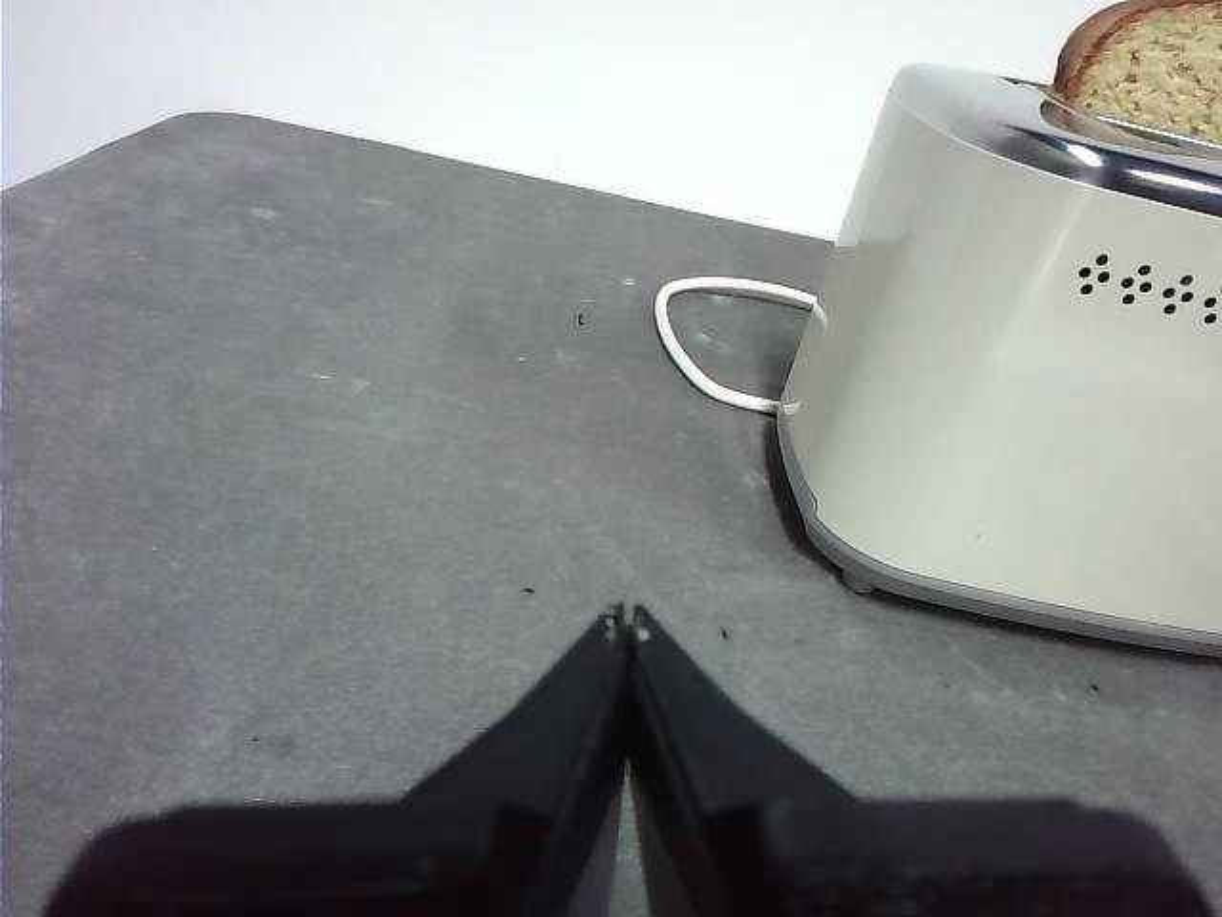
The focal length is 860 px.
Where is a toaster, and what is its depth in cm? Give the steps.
Position in the image: (999, 419)
Endpoints: (983, 612), (1079, 111)
Span in the image = √((1079 - 983)² + (612 - 111)²) = 510 px
Real span ≈ 18.1 cm
Distance from the camera = focal length · real span / span in the image = 860 · 18.1 / 510 = 30.5 cm
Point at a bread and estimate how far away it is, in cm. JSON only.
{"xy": [1142, 62], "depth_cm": 32.0}
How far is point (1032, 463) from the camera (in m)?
0.299
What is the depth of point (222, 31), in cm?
67.0
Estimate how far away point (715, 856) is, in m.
0.067
